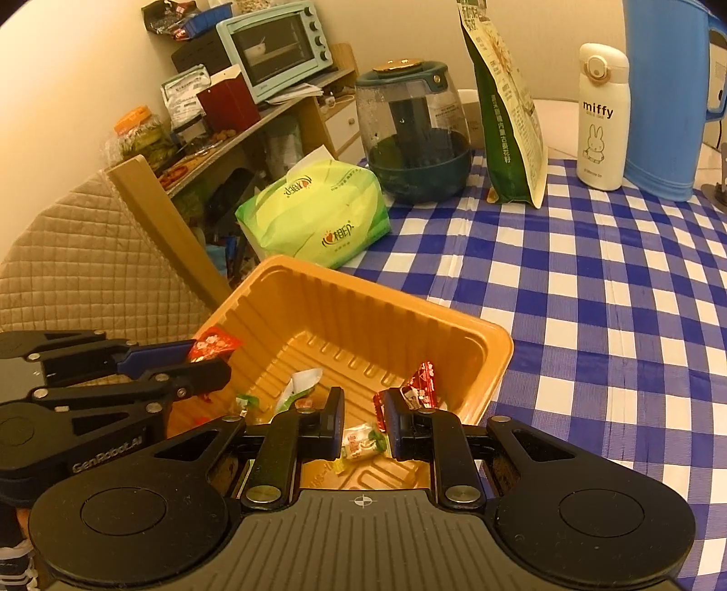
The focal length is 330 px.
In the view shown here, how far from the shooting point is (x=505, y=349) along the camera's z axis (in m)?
0.17

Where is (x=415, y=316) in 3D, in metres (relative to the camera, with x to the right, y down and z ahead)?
(0.033, 0.001, 0.209)

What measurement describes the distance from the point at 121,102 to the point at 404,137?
3.092ft

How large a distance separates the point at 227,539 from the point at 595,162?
0.46 m

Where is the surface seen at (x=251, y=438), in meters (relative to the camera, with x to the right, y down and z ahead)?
(-0.030, 0.033, 0.084)

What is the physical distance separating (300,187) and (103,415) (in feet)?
0.91

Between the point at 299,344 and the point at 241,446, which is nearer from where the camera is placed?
the point at 241,446

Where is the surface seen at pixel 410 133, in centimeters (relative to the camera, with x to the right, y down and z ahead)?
(5.1, -19.0, 31.9)

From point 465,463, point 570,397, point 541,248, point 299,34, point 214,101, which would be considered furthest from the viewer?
point 299,34

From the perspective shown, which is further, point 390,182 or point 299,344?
point 390,182

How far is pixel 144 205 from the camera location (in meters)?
0.64

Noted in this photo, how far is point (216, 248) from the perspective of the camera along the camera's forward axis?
0.81 metres

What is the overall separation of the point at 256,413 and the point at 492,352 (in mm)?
189

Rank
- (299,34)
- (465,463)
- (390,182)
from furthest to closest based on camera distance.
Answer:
(299,34)
(390,182)
(465,463)

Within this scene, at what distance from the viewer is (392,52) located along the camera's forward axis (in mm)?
916

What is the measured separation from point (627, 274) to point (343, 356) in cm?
27.6

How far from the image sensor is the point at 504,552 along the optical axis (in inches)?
1.62

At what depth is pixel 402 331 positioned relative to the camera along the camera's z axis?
0.22m

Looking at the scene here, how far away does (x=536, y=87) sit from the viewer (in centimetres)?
79.7

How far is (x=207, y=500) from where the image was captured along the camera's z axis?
0.171ft

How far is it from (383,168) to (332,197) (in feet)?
0.28

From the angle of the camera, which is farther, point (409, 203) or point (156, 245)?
point (156, 245)

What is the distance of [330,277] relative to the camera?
24.7 cm
